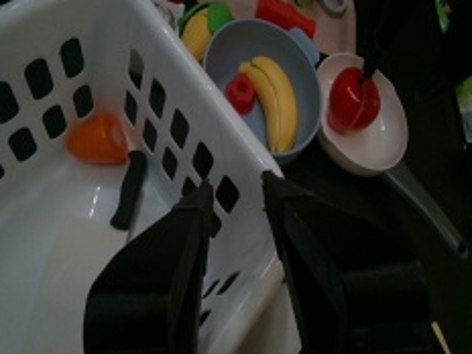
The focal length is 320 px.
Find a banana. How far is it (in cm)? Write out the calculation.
Location: (275, 94)
Opposite edges: (263, 106), (294, 95)
Size in pixels = √((294 - 263)² + (106 - 95)²) = 33 px
True size ≈ 3.4 cm
Depth = focal length · true size / size in pixels = 320 · 3.4 / 33 = 33.0 cm
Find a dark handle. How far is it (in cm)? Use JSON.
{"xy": [135, 175], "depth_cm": 27.1}
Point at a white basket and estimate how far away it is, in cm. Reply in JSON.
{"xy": [21, 175], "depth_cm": 24.8}
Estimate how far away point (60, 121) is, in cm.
25.6
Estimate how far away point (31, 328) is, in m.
0.218
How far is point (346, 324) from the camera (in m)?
0.071
